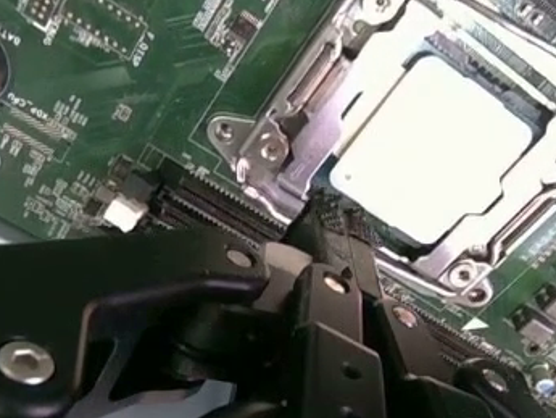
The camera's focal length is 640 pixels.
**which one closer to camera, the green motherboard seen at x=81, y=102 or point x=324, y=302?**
point x=324, y=302

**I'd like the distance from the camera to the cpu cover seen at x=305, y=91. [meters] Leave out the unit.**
0.166

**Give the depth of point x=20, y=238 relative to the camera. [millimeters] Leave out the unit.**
196

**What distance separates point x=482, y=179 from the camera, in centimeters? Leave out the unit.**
17.4

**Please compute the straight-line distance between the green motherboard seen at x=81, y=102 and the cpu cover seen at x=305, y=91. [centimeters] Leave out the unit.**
6.1

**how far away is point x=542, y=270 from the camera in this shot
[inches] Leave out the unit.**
7.7

